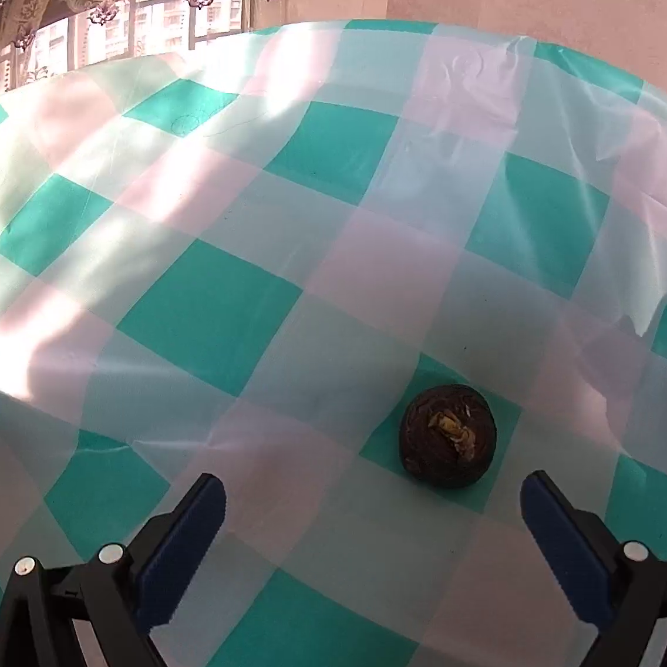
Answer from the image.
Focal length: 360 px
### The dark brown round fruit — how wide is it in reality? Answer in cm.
3.8

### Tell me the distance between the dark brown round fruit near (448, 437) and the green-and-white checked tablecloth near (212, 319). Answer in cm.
10.2

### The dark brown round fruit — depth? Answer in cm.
13.1

